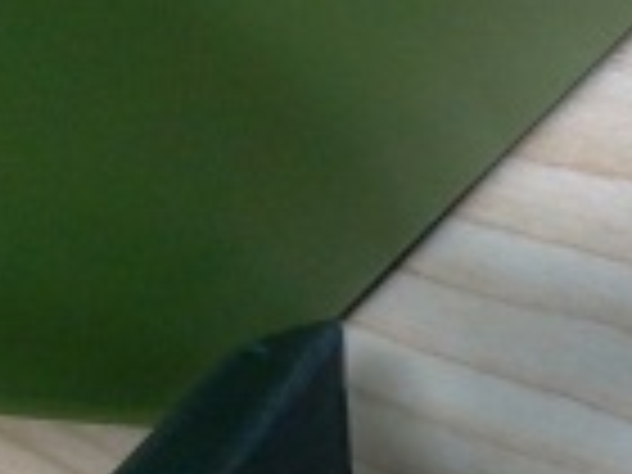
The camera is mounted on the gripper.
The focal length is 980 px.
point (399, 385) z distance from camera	113 mm
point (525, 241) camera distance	121 mm
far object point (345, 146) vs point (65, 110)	point (345, 146)
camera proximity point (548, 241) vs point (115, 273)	point (115, 273)
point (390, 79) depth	102 mm
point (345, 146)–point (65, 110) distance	33 mm
